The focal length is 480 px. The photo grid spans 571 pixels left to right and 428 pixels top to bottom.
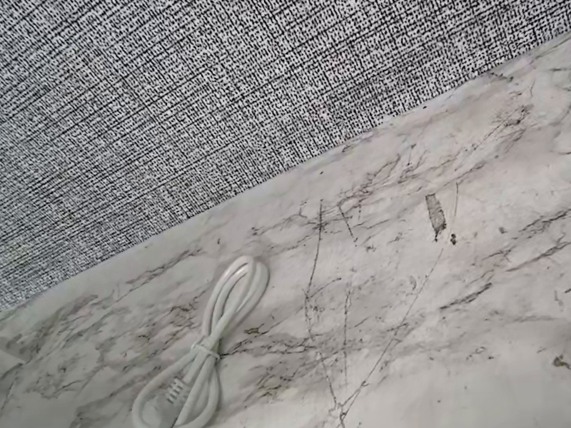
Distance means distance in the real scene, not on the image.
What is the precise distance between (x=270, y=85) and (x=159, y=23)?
0.346 ft

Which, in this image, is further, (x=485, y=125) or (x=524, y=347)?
(x=485, y=125)

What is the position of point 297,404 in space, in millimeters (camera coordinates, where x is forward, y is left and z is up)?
(262, -8, -99)

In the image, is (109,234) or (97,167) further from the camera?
(109,234)

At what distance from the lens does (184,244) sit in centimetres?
51.1

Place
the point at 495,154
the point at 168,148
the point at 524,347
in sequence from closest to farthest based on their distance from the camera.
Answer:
the point at 524,347
the point at 495,154
the point at 168,148

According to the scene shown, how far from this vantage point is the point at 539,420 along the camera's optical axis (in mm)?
170

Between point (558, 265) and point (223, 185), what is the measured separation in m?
0.408

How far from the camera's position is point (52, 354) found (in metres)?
0.514

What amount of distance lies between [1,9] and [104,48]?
86mm

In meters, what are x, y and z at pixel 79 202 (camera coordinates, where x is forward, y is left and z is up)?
(0.633, 0.227, 0.007)

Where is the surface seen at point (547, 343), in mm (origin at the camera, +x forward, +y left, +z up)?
(190, -116, -54)

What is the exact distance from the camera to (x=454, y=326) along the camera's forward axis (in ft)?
0.756

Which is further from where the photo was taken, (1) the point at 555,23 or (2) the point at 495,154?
(1) the point at 555,23

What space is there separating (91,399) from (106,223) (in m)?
0.269

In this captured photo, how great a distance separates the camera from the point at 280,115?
50.7cm

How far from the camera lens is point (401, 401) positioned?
8.66 inches

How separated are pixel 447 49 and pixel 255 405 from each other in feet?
1.074

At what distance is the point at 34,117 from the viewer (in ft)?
1.900

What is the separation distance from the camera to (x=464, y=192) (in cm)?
29.8

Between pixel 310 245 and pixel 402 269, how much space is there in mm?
97

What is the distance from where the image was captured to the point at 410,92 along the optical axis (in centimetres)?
45.5

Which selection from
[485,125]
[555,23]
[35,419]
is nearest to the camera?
[485,125]
